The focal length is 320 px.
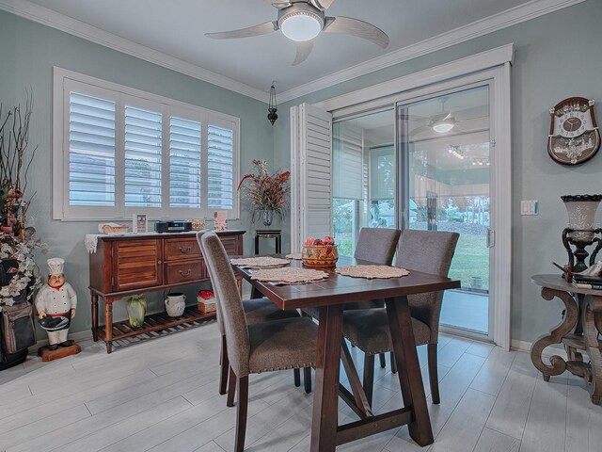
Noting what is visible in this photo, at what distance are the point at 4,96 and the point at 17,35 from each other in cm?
51

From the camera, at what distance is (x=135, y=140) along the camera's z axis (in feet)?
10.5

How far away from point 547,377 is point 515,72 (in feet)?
7.74

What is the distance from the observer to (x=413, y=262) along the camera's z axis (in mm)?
2131

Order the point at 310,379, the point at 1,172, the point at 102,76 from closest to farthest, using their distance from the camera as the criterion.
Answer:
the point at 310,379 < the point at 1,172 < the point at 102,76

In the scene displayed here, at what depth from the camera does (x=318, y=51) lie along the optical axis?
3307mm

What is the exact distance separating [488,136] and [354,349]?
2240mm

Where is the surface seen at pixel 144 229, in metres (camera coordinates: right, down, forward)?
(-1.48, 0.03, 3.01)

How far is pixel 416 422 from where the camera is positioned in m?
1.58

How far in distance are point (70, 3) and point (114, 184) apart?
4.83ft

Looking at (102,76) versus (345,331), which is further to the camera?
(102,76)

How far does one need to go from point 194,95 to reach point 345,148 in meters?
1.94

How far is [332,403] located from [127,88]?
332cm

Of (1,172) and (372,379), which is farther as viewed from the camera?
(1,172)

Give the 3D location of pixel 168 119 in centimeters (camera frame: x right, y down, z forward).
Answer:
(-143, -116, 346)

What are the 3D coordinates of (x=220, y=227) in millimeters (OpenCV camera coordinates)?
(-903, 16, 3580)

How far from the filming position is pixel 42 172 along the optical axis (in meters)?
2.68

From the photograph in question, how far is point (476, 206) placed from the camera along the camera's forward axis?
116 inches

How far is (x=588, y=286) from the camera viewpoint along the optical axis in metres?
1.93

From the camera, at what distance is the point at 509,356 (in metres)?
2.56

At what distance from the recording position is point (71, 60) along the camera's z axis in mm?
2809

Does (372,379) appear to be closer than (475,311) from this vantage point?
Yes

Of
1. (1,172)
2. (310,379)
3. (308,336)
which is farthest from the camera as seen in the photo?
(1,172)
